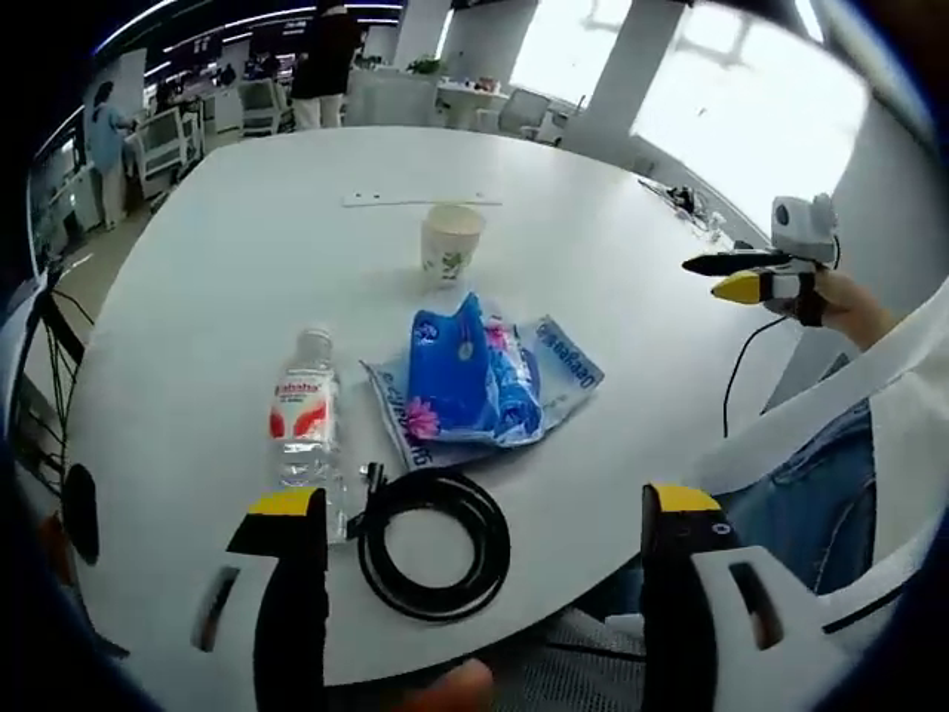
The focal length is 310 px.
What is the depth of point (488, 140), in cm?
88.7
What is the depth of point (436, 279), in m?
0.35
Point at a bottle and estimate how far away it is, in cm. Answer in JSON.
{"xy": [304, 414], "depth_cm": 17.7}
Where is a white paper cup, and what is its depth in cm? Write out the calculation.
Pixel: (452, 229)
Endpoints: (421, 246), (476, 246)
Size in the image = 476 - 421 = 55 px
Real size: about 5.9 cm
Distance = focal length * real size / size in the image = 310 * 5.9 / 55 = 33.3 cm
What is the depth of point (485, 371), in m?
0.25
